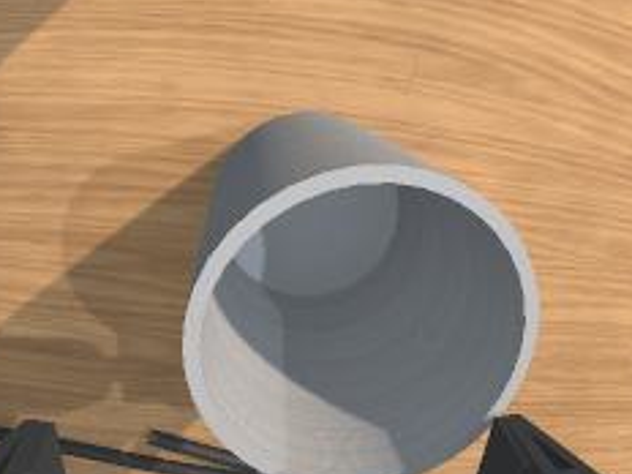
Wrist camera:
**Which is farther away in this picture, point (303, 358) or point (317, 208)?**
point (317, 208)

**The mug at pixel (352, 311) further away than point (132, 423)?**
No.

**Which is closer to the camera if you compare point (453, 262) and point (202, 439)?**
point (453, 262)

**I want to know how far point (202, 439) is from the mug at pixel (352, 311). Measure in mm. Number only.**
90

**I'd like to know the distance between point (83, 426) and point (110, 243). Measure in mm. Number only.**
83

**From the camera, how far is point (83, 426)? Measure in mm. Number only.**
208

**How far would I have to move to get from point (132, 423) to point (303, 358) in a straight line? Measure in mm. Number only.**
99

